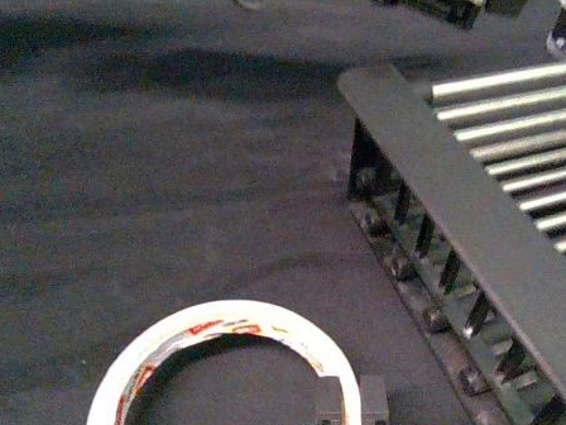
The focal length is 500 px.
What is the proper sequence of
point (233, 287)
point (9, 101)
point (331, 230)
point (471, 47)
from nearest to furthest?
point (233, 287), point (331, 230), point (9, 101), point (471, 47)

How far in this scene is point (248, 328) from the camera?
0.207 metres

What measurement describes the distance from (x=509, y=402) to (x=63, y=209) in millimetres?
248

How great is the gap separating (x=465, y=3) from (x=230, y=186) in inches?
6.30

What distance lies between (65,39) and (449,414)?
418mm

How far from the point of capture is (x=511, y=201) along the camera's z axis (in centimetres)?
16.3

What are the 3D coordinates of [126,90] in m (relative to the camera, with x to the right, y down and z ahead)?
(-0.114, -0.089, 0.382)

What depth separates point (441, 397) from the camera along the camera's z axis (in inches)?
7.96

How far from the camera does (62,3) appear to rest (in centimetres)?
49.6

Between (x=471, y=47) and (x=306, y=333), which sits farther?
(x=471, y=47)

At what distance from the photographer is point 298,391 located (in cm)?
20.6

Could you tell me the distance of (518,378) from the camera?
0.186 m

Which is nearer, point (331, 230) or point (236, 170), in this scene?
point (331, 230)

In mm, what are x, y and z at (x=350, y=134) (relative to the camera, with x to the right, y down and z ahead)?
(46, -52, 337)

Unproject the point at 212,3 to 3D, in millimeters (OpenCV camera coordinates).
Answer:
(-67, -202, 499)

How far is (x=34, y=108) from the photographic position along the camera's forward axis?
0.366 metres

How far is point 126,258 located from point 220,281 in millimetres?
51

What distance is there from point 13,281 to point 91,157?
0.322 ft

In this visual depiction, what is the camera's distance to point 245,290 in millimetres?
246

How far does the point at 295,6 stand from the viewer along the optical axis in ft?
1.617

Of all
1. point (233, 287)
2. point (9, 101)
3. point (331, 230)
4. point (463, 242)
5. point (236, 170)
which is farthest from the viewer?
point (9, 101)

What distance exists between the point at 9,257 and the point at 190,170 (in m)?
0.107

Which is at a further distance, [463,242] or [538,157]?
[538,157]
